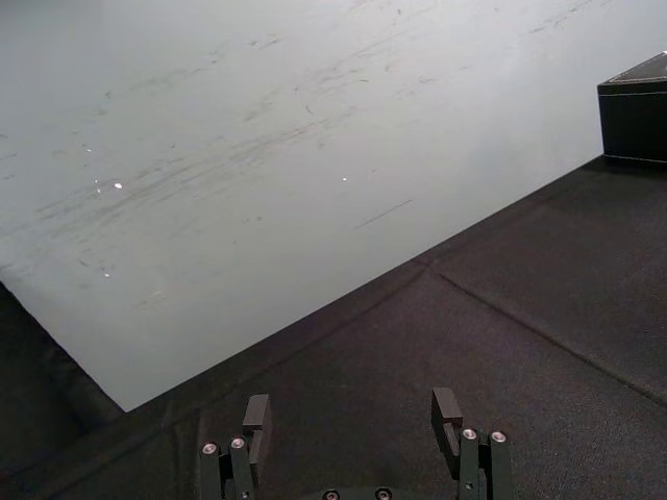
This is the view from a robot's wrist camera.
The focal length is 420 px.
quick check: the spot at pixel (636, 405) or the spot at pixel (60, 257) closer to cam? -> The spot at pixel (636, 405) is the nearer one.
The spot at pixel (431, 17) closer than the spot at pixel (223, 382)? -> No.
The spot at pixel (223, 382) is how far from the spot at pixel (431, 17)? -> They're about 60.6cm apart.
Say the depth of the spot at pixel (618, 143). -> I'd say 55.9cm.
